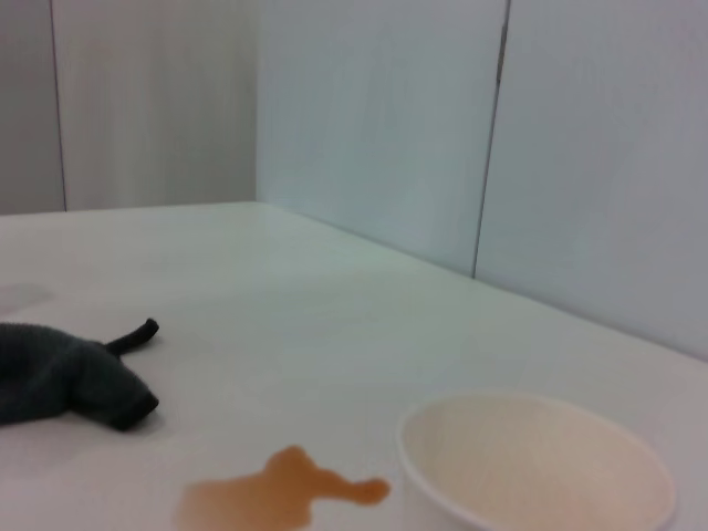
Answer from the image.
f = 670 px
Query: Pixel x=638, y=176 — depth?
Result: roughly 48.5 cm
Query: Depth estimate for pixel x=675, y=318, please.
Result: roughly 47.8 cm
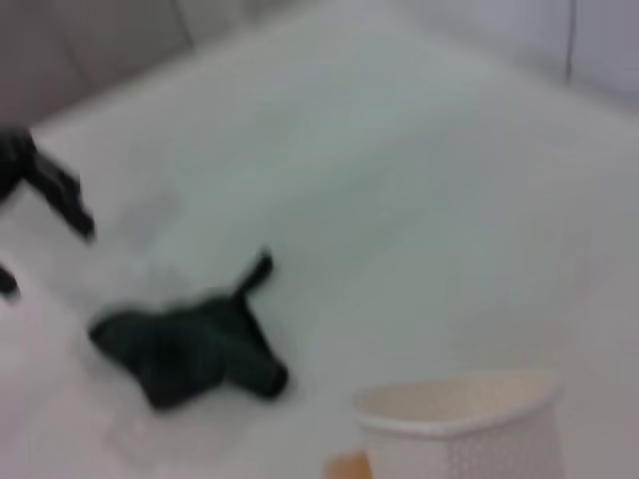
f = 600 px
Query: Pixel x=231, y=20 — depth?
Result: roughly 154.1 cm
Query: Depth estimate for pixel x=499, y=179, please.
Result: roughly 48.2 cm
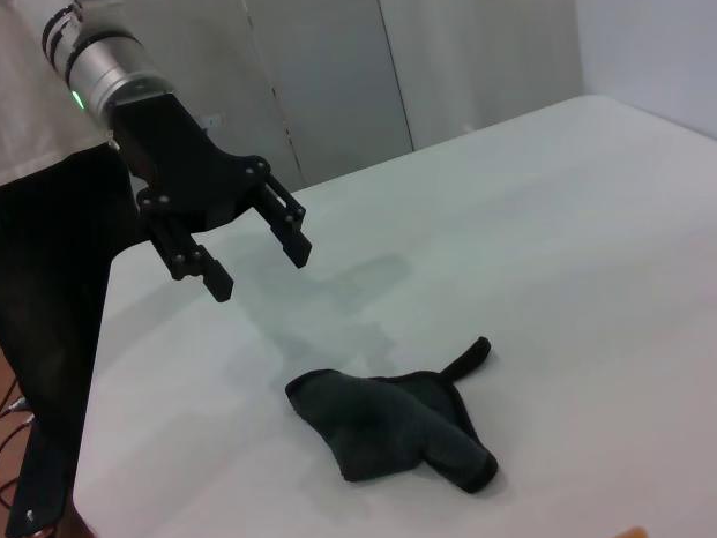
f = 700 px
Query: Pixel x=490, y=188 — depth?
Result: roughly 67.3 cm
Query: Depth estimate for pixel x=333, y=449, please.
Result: roughly 42.1 cm
